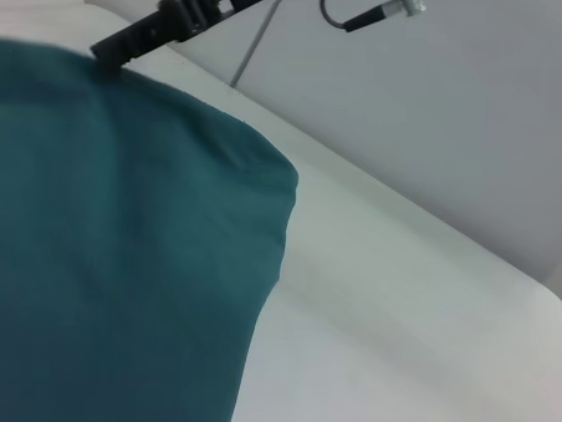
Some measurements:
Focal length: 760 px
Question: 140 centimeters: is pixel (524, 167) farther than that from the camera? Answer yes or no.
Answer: no

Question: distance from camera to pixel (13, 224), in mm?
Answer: 392

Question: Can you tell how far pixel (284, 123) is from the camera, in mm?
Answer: 794

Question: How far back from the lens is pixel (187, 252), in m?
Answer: 0.444

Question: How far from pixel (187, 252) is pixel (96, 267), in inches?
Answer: 2.5

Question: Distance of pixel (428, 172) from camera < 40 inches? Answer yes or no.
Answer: yes

